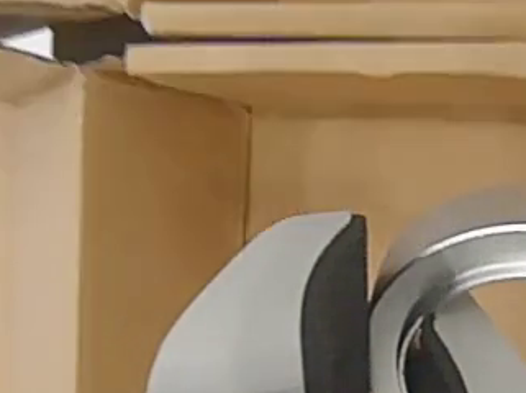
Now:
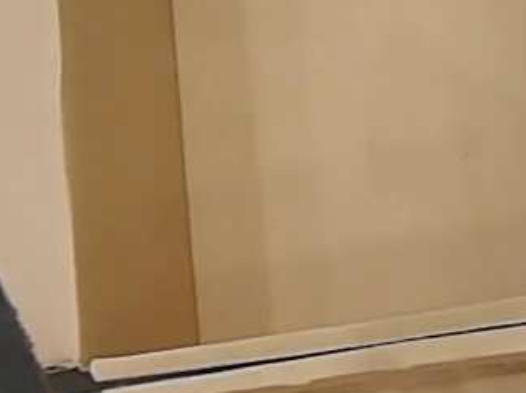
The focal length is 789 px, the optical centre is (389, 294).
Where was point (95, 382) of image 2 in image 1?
[144, 34]
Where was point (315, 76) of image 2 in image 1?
out of view
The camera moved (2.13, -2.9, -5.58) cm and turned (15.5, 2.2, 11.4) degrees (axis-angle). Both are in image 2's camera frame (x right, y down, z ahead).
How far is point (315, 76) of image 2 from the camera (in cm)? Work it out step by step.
Same point in image 1: out of view, so can't triangulate
Depth by eye ≈ 32.9 cm
